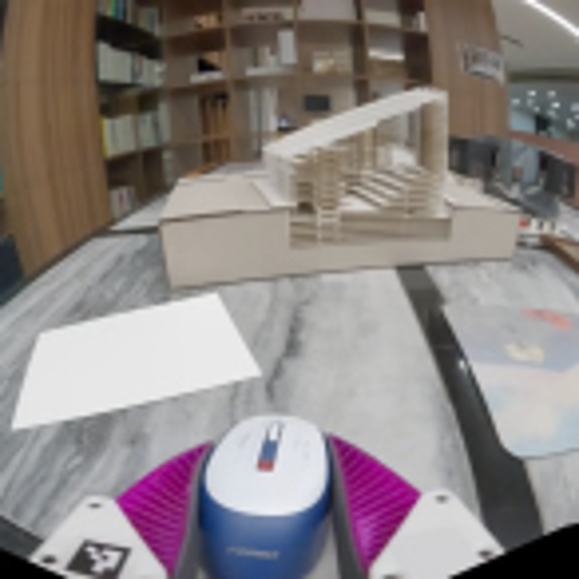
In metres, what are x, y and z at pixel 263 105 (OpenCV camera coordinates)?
(-0.428, -3.617, 6.098)

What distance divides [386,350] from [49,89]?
1.775 meters

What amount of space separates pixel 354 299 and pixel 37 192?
1496mm

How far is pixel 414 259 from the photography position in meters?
0.457

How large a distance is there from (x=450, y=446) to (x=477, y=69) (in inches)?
129.18

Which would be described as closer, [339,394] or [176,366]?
[339,394]

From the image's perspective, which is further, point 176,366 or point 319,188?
point 319,188

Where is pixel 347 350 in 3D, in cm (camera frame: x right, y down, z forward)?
(5.0, 5.2, 29.1)

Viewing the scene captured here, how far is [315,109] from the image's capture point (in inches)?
328.34

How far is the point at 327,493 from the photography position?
0.375ft

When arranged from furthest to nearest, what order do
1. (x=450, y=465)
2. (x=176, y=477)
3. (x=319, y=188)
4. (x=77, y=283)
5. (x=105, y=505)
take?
(x=77, y=283) > (x=319, y=188) > (x=450, y=465) > (x=176, y=477) > (x=105, y=505)

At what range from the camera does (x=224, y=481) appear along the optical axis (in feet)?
0.365

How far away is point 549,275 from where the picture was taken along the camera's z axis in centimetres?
45.9

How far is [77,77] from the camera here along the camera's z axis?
4.295ft

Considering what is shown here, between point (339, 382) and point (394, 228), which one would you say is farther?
point (394, 228)

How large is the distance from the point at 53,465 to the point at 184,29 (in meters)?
3.795

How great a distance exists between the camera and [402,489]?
10.1 cm

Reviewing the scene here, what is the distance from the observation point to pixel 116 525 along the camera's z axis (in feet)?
0.241

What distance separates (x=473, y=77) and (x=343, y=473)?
330.6 cm

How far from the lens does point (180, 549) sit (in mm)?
71

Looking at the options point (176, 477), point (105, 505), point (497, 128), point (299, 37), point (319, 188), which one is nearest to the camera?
point (105, 505)

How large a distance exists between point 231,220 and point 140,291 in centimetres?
14.1

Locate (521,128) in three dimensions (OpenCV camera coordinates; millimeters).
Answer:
(4974, -3454, 5416)
